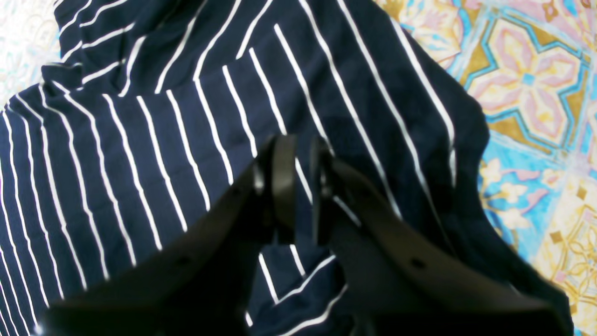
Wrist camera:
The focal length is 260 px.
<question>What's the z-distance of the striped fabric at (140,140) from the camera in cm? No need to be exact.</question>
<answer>approx. 21cm</answer>
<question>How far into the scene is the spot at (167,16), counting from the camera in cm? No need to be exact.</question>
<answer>approx. 21cm</answer>
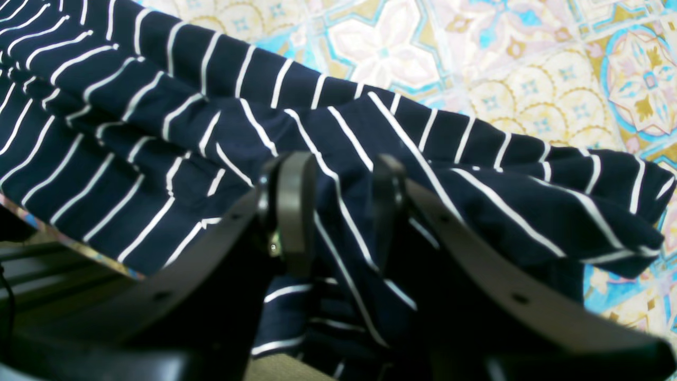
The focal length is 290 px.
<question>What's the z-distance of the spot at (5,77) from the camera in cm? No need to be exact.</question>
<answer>approx. 21cm</answer>
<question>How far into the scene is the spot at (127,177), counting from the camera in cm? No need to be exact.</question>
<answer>approx. 20cm</answer>
